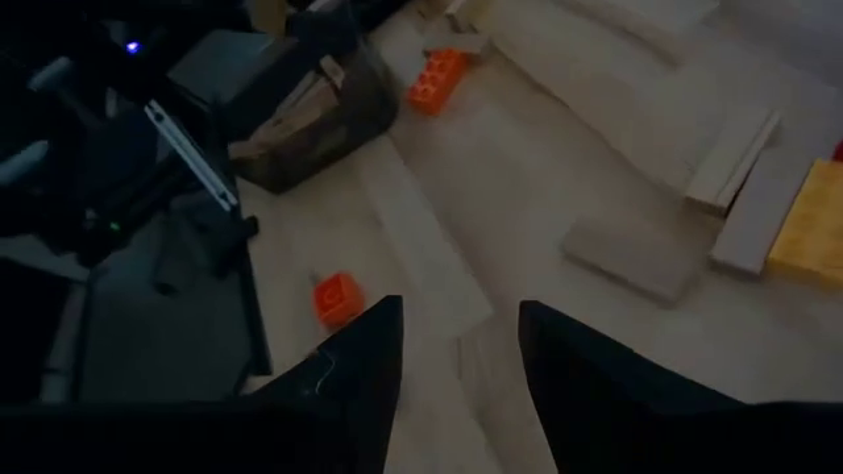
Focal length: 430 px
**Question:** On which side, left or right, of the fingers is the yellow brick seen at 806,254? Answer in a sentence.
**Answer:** The answer is right.

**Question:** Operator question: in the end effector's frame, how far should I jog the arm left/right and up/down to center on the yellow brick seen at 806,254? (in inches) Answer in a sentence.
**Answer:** In the end effector's frame, pointing the fingers straight at the yellow brick seen at 806,254 calls for a shift of 7.2 inches to the right and 1.1 inches down.

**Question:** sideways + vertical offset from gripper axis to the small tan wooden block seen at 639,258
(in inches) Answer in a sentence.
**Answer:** Move 4.7 inches to the right and 1.8 inches down.

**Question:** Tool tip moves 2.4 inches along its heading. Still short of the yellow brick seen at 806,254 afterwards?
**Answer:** Yes.

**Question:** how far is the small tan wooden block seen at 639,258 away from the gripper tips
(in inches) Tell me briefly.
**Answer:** Something like 7.5 inches.

